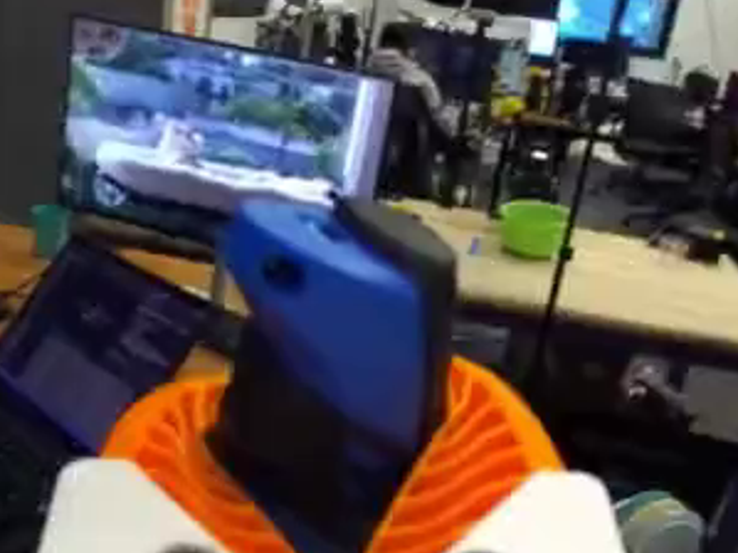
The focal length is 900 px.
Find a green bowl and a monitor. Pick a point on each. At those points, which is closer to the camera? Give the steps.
Green bowl: at (531, 218), depth ≈ 264.8 cm
Monitor: at (208, 124), depth ≈ 163.0 cm
Comparison: 163.0 < 264.8
Closer: monitor
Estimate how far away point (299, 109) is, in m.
1.549
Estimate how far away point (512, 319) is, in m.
2.209
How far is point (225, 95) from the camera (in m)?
1.596
